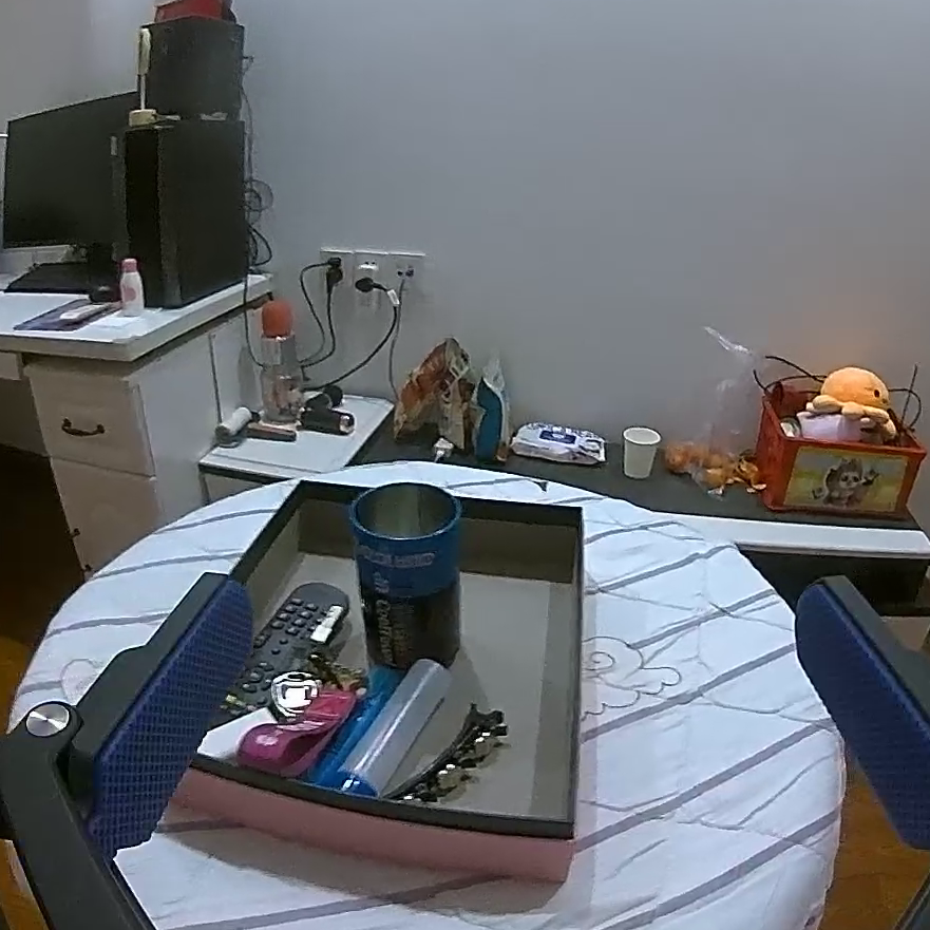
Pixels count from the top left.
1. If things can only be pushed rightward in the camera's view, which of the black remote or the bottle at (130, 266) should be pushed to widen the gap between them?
The black remote
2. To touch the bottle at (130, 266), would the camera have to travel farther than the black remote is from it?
Yes
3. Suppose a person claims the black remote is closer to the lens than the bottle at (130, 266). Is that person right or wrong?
Right
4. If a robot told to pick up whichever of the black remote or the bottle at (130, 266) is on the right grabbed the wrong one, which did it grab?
The bottle
